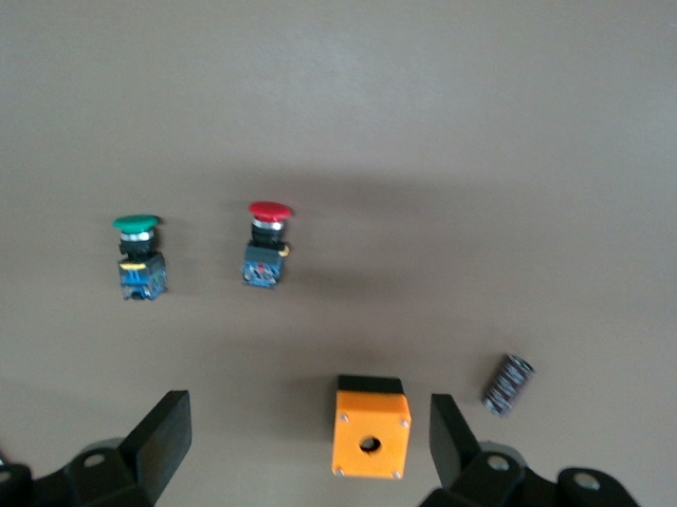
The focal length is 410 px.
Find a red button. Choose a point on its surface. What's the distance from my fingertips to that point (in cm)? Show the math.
Where the fingertips would meet: at (314, 403), depth ≈ 16.4 cm
Red button: at (264, 210), depth ≈ 37.5 cm
Forward = object depth − fingertip depth = 37.5 − 16.4 = 21.1 cm
Right of the fingertips ≈ -5.9 cm
Down from the fingertips ≈ -10.0 cm
Total distance = √(forward² + right² + down²) = √(21.1² + (-5.9)² + (-10.0)²) = 24.1 cm
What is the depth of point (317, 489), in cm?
51.0
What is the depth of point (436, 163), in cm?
38.3
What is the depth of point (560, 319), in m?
0.43
